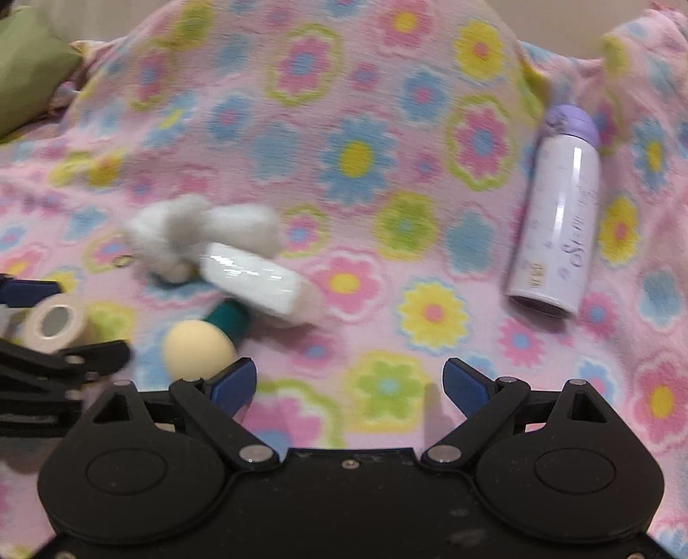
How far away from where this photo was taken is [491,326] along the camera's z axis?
21.8 cm

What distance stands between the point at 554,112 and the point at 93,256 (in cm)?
41.8

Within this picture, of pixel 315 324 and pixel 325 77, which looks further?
pixel 325 77

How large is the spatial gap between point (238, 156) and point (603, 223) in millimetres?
331

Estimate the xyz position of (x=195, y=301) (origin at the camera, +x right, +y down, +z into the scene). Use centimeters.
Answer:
(-10.2, 1.1, 19.1)

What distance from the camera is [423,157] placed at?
0.241 m

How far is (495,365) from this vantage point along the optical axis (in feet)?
0.620

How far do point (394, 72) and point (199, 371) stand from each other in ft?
0.840

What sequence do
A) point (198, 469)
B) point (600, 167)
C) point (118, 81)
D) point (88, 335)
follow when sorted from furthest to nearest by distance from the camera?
point (118, 81) → point (600, 167) → point (88, 335) → point (198, 469)

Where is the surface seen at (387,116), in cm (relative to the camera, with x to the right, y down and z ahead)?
(2.8, -13.5, 23.5)

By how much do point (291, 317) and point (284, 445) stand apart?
0.201 ft

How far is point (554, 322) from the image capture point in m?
0.225

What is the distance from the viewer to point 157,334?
164mm

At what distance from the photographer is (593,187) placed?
0.672 ft

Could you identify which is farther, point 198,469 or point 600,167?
point 600,167

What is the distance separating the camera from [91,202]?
233 mm

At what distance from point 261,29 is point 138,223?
21.2cm

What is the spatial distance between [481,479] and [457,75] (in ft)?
0.917

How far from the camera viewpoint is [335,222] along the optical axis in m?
0.259

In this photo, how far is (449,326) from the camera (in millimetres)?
212

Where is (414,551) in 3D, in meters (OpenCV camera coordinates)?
(0.009, 0.039, 0.034)

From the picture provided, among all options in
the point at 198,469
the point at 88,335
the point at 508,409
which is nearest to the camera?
the point at 198,469

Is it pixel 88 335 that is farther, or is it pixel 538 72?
pixel 538 72
